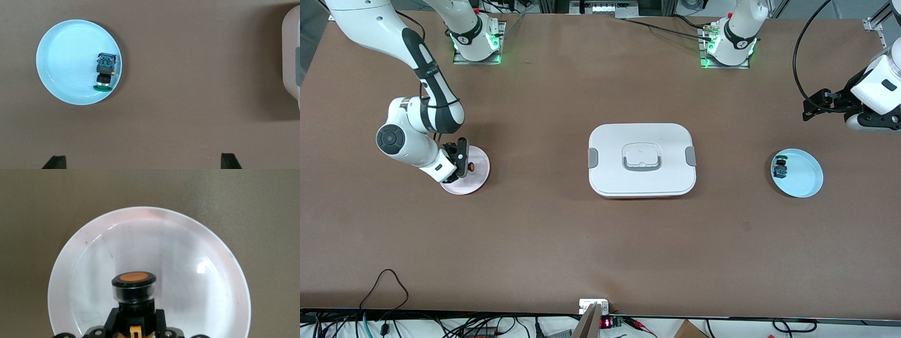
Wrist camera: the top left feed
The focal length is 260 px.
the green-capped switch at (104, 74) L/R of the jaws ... left
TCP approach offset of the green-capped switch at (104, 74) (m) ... 0.381
